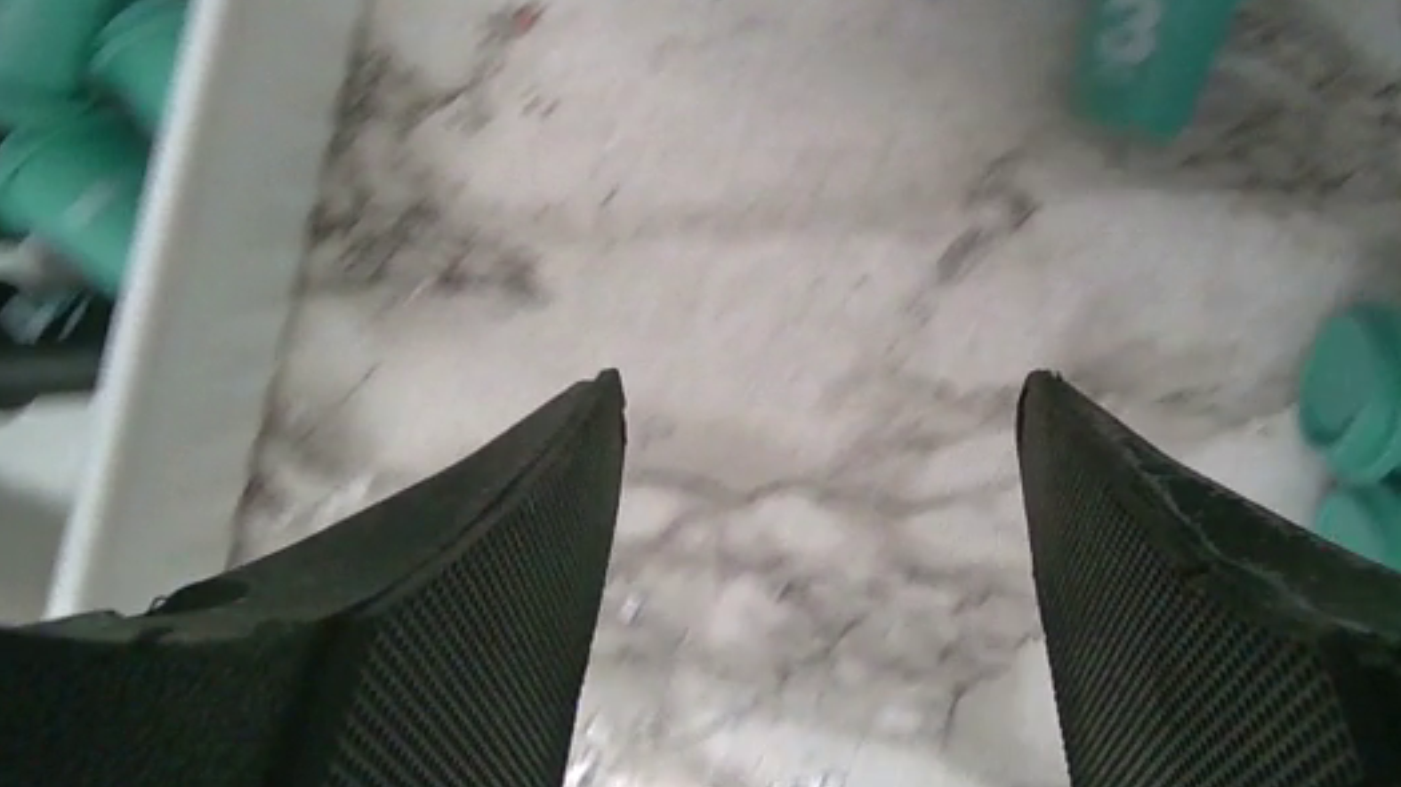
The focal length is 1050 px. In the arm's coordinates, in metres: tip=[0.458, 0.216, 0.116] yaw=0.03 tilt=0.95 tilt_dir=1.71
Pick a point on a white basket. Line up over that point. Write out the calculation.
White basket: pixel (110, 494)
Going straight down, the gripper lands at: (879, 385)
Gap right in the picture ≈ -0.148 m
Gap up in the picture ≈ -0.021 m
Picture right, in the arm's axes = (cos(yaw), sin(yaw)) = (cos(0.03), sin(0.03)) = (1.000, 0.030)
Picture up, in the arm's axes = (-sin(yaw), cos(yaw)) = (-0.030, 1.000)
Move = gap right × picture right + gap up × picture up = -0.148 × (1.000, 0.030) + (-0.021) × (-0.030, 1.000) = (-0.147, -0.025) m
Goal = tip + move = (0.458, 0.216) + (-0.147, -0.025) = (0.311, 0.191) m
Distance to move = √((-0.147)² + (-0.025)²) = 0.149 m
Lined up already (within 0.02 m)? 0.149 ≥ 0.02, so no
